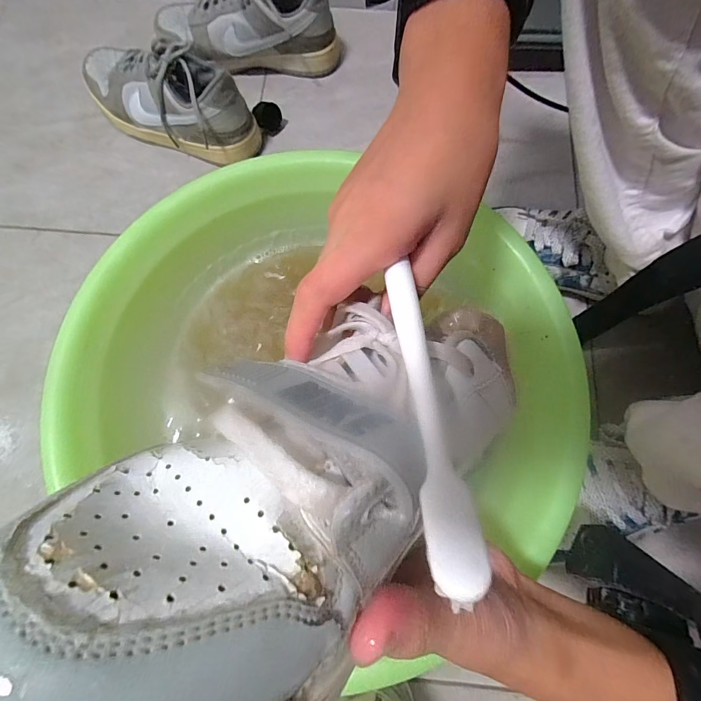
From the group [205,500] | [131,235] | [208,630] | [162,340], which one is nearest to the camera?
[208,630]

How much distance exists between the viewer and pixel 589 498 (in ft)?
0.949

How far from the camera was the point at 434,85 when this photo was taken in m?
0.139

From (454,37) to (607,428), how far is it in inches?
11.98

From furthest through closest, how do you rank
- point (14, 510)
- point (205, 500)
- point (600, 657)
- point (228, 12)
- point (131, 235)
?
point (228, 12)
point (14, 510)
point (131, 235)
point (600, 657)
point (205, 500)

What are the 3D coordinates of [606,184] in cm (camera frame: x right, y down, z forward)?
(17.0, -11.0, 23.8)

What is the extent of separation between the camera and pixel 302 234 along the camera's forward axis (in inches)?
13.74

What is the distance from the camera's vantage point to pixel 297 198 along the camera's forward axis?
312mm

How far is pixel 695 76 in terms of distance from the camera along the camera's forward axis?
176mm

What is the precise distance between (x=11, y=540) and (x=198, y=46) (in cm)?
59.2

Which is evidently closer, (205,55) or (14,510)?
(14,510)

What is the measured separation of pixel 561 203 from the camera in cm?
43.1

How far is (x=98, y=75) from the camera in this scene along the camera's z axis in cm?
43.4

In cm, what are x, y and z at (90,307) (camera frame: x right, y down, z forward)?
(-19.2, -3.1, 26.5)

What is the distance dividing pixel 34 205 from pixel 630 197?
62.1cm

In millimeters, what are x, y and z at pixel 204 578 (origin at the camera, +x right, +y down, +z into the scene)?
(-30, 47, 74)

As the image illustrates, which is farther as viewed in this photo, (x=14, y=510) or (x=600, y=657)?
(x=14, y=510)

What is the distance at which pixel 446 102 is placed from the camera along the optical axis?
0.138m

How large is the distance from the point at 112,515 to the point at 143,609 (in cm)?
2.7

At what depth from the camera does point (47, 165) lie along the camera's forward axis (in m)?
0.458

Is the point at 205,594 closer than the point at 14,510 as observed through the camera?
Yes

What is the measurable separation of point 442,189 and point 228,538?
0.136m

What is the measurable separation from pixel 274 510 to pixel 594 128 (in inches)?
10.73
